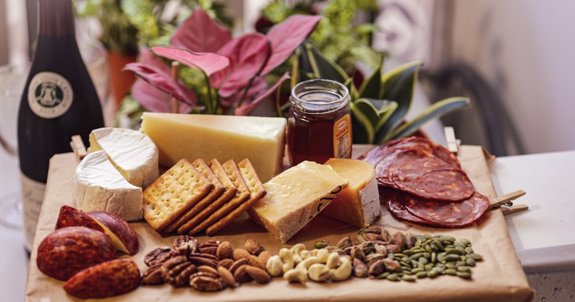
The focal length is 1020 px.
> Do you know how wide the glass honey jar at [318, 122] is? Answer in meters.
0.066
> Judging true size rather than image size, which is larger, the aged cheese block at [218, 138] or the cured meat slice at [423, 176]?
aged cheese block
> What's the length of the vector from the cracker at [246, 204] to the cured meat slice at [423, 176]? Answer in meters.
0.191
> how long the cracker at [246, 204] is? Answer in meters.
0.073
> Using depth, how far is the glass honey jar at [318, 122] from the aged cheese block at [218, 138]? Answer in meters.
0.105
